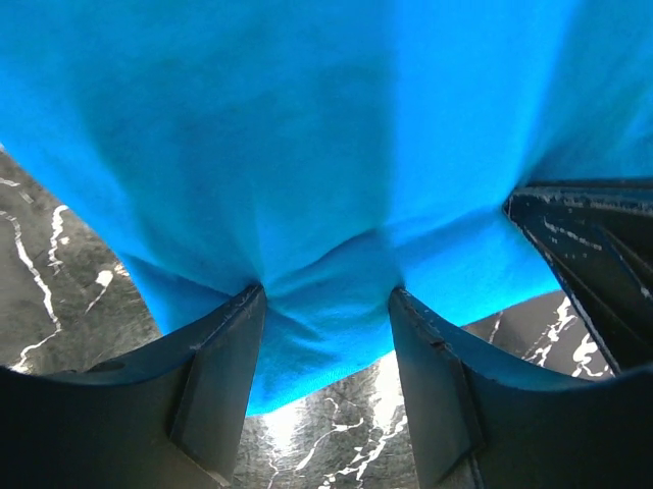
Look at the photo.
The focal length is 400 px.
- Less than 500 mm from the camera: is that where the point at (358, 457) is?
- Yes
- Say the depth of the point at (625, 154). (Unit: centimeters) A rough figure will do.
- About 16 cm
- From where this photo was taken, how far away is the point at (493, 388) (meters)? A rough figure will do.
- About 0.06 m
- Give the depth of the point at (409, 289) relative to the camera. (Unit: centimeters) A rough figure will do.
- About 16 cm
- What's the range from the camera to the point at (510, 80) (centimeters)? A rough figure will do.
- About 13 cm
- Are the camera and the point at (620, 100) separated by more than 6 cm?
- Yes
